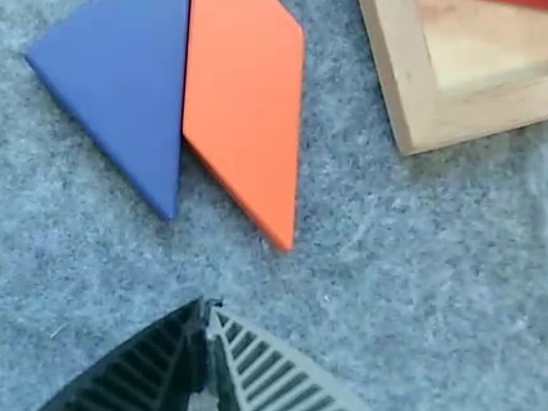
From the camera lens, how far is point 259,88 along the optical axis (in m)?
0.12

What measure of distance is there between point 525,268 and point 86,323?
10.1 cm

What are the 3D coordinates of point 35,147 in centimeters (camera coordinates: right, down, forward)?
(-5.2, -1.3, 12.4)

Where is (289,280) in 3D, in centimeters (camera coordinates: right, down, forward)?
(0.3, 1.7, 13.0)

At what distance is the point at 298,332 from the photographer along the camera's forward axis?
12.9cm

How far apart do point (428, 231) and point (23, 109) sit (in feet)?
0.31

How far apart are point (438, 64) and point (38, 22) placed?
0.09 meters

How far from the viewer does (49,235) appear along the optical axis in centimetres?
12.3

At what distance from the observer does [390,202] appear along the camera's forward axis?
135 mm

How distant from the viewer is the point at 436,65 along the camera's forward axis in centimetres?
13.6

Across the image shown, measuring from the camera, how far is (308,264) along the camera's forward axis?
131 mm

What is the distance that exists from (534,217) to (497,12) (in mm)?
48

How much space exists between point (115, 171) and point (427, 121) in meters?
0.07

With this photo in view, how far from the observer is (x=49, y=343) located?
0.12m

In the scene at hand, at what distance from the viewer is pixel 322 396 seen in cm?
9.1

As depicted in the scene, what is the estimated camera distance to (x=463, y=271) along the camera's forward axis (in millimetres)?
136

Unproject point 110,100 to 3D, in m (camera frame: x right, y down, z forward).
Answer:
(-0.034, -0.022, 0.118)

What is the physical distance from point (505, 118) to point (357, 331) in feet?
0.19
